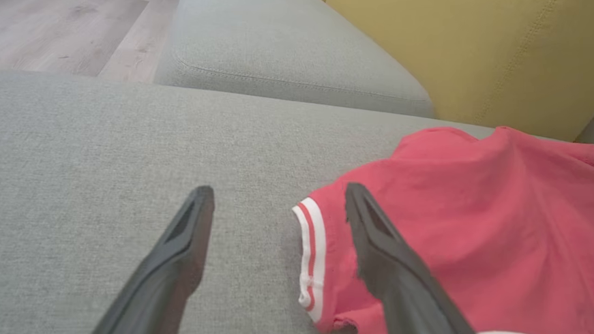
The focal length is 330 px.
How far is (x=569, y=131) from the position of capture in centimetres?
73.0

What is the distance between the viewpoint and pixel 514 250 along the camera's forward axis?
23.3cm

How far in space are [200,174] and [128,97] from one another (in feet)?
0.535

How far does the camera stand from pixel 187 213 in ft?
0.293

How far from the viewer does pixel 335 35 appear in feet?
2.620

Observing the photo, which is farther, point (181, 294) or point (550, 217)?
point (550, 217)

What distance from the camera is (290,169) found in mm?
289

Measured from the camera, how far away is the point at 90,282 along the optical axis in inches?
6.72

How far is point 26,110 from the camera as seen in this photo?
0.281m

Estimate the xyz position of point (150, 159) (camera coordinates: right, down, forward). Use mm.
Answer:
(-117, -6, 259)

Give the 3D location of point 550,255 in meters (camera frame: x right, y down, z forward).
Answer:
(0.187, 0.065, 0.251)

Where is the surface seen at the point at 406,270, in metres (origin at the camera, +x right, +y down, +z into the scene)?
(0.024, 0.023, 0.074)

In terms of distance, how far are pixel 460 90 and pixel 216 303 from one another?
692 millimetres

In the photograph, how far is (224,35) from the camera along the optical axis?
63.3cm

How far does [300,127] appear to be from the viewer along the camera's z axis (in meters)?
0.363

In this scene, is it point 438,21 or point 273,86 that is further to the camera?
point 438,21

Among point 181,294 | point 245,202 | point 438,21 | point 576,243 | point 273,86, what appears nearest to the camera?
point 181,294

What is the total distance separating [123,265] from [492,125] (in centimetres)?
71.6

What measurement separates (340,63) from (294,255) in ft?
1.731

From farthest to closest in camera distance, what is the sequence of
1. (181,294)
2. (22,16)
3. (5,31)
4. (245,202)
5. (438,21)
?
1. (22,16)
2. (5,31)
3. (438,21)
4. (245,202)
5. (181,294)

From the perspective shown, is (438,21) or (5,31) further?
(5,31)

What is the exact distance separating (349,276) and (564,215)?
0.755 feet

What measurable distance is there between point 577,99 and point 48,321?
88.4 cm
